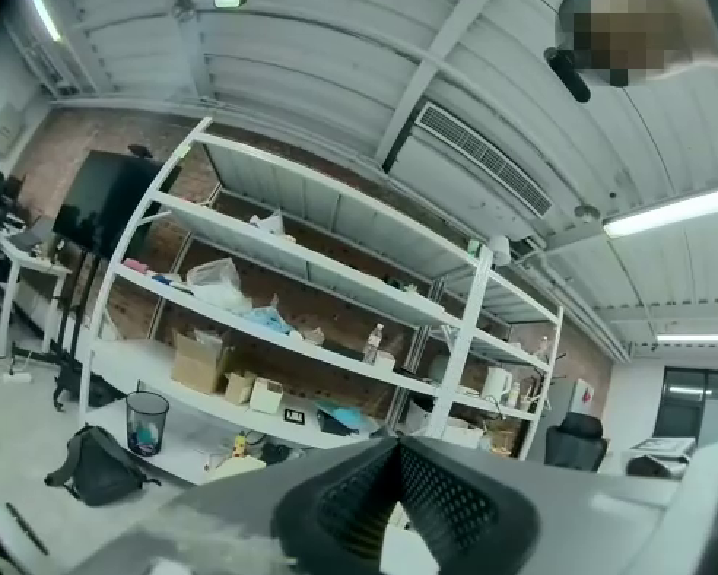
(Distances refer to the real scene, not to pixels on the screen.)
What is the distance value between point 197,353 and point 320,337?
652mm

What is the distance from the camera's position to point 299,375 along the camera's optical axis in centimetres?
152.2

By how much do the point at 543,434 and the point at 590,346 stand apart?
232.7cm

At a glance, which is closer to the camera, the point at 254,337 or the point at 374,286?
the point at 374,286

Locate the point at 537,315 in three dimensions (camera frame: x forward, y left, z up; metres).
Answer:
(1.452, -1.461, -0.190)

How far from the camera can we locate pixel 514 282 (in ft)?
7.107

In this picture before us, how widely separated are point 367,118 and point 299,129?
57.5 centimetres

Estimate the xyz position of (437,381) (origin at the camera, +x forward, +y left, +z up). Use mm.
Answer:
(1516, -595, -720)

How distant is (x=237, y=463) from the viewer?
743 millimetres

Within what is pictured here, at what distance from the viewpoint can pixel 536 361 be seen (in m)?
1.264

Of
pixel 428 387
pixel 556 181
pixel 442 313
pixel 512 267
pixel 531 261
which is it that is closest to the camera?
pixel 428 387

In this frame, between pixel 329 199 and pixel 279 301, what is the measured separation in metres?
0.794

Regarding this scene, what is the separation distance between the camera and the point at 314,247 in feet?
5.655

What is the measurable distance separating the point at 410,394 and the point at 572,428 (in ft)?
4.388

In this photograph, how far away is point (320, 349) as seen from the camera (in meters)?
0.996

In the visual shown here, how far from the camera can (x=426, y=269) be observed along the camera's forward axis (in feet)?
5.576

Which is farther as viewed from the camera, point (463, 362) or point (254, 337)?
point (254, 337)

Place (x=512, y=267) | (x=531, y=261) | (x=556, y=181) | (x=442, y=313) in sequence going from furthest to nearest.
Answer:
(x=512, y=267), (x=531, y=261), (x=556, y=181), (x=442, y=313)

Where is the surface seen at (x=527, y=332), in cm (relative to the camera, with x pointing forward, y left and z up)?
(209.0, -196.1, -46.8)

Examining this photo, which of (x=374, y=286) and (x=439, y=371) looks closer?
(x=374, y=286)

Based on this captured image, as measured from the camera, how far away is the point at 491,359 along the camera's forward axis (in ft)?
5.984

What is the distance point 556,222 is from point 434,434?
2.286 metres

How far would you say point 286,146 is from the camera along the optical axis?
6.133 ft
